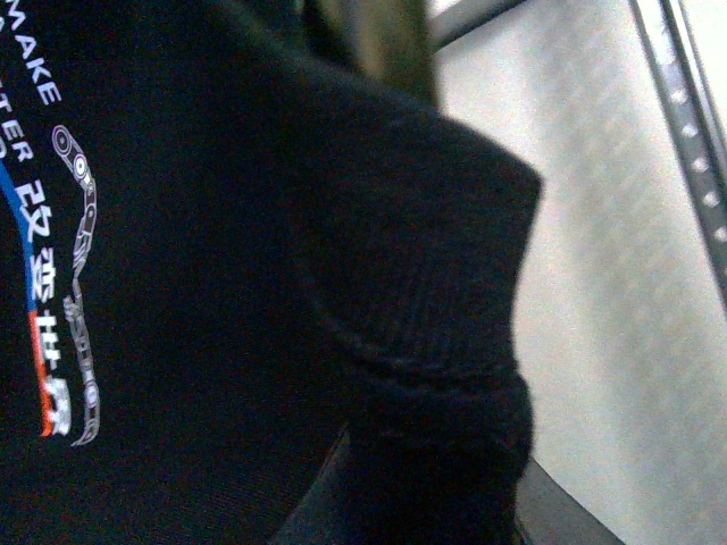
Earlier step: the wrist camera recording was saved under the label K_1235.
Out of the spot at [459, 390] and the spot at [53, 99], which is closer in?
the spot at [459, 390]
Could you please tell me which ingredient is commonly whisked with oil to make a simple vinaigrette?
Vinegar
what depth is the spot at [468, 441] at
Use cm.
~6.8cm
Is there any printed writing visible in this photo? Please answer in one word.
Yes
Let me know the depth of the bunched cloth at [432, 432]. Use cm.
~6.8cm
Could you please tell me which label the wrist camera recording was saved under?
K_1235
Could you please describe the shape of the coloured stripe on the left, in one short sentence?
It is a long, narrow band that curves gently.
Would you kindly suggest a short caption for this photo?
Close-up of dark fabric with printed graphics
